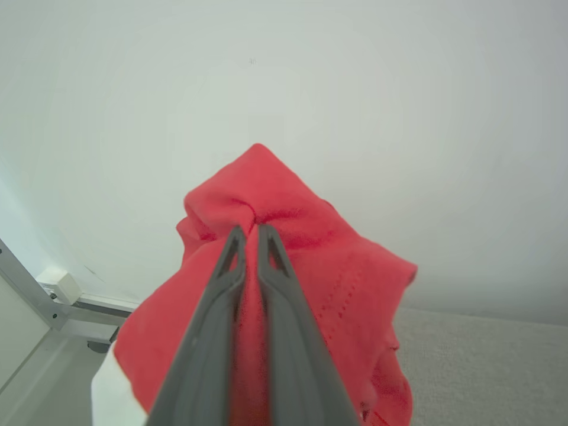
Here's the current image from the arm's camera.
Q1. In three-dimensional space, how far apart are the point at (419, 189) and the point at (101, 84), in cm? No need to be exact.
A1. The distance is about 44 centimeters.

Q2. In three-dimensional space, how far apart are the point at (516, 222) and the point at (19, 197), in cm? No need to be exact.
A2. The distance is about 81 centimeters.

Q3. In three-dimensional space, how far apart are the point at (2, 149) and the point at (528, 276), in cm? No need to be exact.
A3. The distance is about 85 centimeters.

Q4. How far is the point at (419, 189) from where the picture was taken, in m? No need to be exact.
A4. It's roughly 0.37 meters from the lens.

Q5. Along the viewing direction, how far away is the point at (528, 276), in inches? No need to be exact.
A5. 16 inches, roughly.

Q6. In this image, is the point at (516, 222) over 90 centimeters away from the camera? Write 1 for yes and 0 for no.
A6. 0

